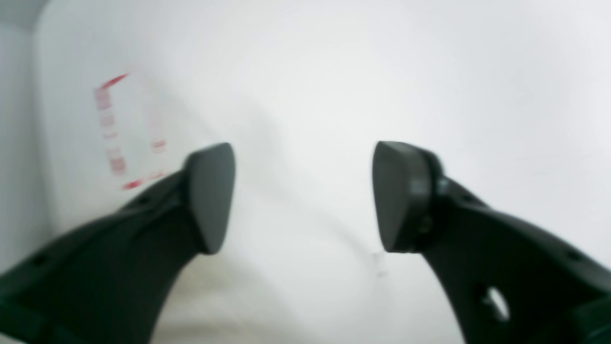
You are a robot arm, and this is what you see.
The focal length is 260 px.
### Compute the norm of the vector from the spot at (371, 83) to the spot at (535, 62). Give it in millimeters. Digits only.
129

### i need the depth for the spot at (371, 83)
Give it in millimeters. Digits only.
251

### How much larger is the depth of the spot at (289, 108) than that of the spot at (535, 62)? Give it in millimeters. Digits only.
82

